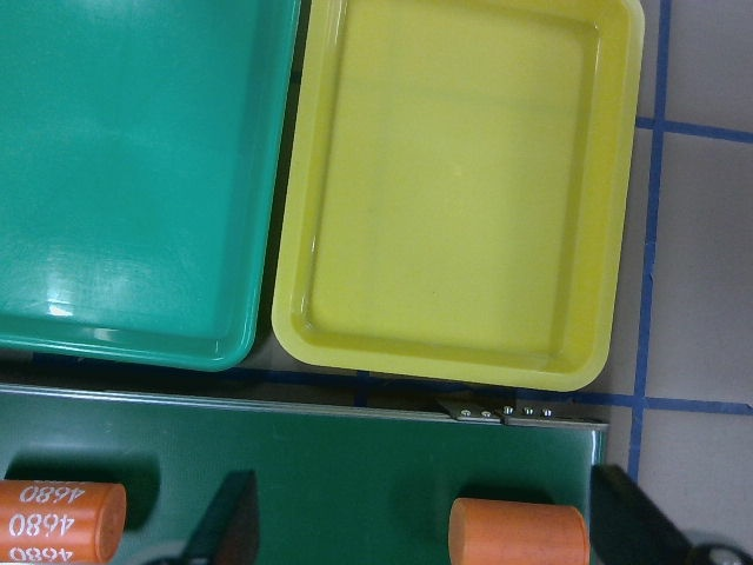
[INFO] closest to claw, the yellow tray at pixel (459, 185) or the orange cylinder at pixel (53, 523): the orange cylinder
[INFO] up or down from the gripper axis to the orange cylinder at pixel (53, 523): down
